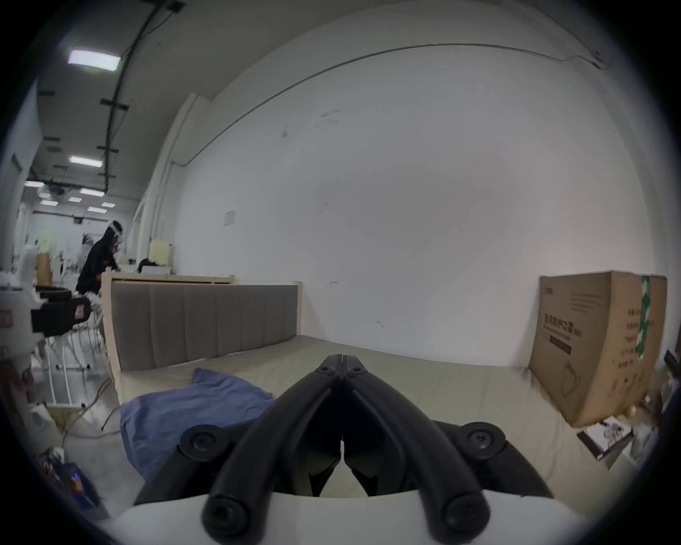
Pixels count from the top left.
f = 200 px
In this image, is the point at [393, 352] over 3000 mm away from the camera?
no
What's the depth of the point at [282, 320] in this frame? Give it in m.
It's about 1.256 m away.
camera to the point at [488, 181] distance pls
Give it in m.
Close to 0.882 m.
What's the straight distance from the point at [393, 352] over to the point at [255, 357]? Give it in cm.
Looks like 77.6 cm.
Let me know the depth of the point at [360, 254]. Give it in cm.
I'd estimate 124.7 cm.
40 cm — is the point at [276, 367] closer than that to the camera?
no
